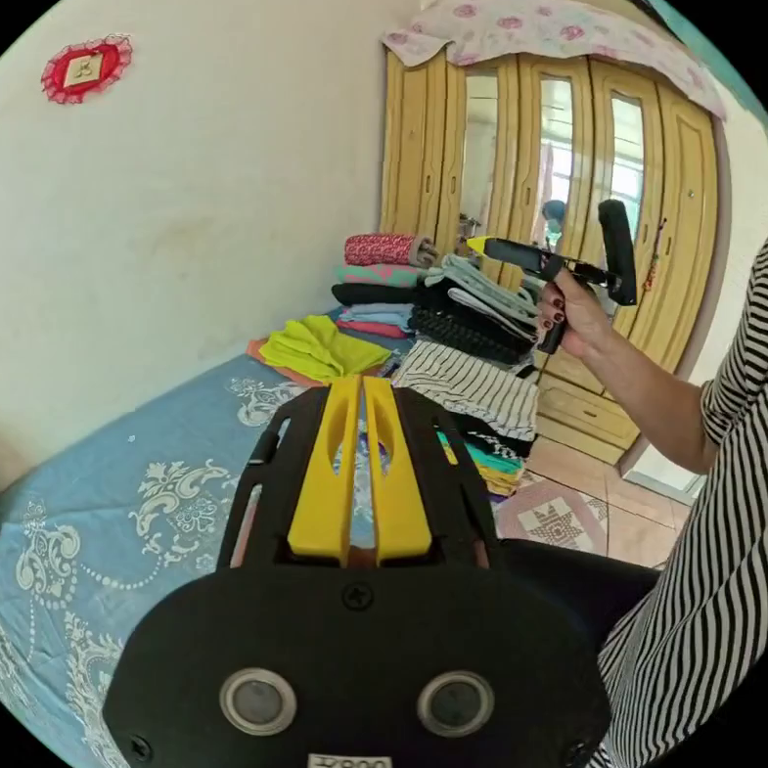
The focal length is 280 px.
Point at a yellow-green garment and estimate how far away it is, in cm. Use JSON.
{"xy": [313, 346], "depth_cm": 93.0}
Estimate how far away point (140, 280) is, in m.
0.64
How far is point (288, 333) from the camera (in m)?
0.99
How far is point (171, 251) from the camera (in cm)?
69.4
